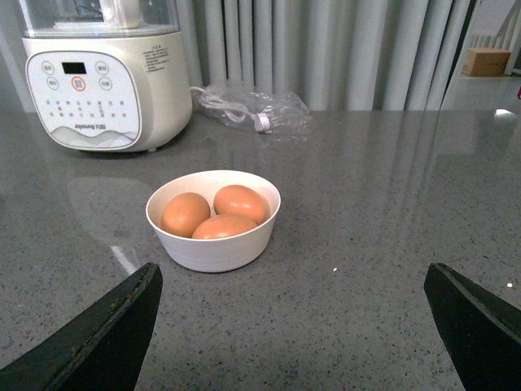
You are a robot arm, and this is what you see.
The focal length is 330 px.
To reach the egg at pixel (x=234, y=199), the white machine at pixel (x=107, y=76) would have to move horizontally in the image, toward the right.
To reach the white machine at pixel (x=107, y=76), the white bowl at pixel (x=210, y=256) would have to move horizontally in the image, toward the left.
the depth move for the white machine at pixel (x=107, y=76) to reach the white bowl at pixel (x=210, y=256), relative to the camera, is closer
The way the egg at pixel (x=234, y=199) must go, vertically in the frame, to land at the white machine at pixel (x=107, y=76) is up.
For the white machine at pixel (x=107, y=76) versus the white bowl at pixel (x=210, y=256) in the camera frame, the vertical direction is up.
